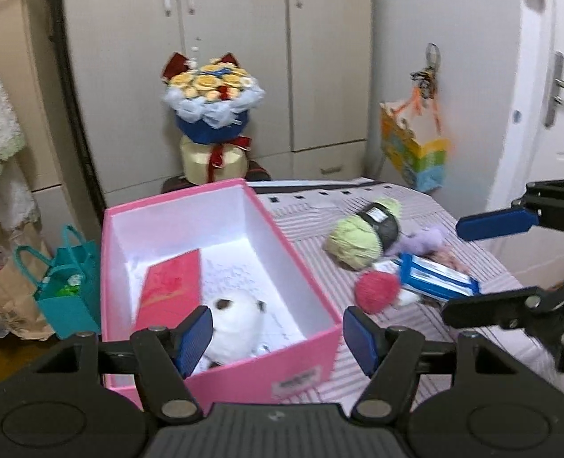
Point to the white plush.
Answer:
(233, 328)

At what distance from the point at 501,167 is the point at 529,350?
0.572 metres

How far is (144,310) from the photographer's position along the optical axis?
1.217ft

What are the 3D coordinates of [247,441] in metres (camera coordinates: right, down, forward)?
(-0.006, 0.037, 0.048)

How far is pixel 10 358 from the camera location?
96.5 centimetres

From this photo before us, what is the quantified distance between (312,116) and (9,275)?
119.2cm

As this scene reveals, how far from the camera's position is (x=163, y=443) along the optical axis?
4.5 centimetres

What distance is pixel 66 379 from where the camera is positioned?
2.34 inches

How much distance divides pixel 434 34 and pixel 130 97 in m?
0.961

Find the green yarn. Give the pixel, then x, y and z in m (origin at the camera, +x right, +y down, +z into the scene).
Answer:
[353, 243], at (0.098, 0.020, 0.448)

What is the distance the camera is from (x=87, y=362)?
0.072m

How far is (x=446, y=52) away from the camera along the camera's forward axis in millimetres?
797

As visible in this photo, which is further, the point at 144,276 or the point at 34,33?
the point at 34,33

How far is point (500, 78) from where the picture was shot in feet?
2.103

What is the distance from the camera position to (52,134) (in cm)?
94.5

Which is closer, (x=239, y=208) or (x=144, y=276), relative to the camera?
(x=144, y=276)

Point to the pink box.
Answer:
(306, 352)

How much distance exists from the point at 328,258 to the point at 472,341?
1.377 feet

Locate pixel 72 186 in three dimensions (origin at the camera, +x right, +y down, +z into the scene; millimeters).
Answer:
(-812, -171, 1102)

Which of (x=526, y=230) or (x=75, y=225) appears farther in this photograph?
(x=75, y=225)
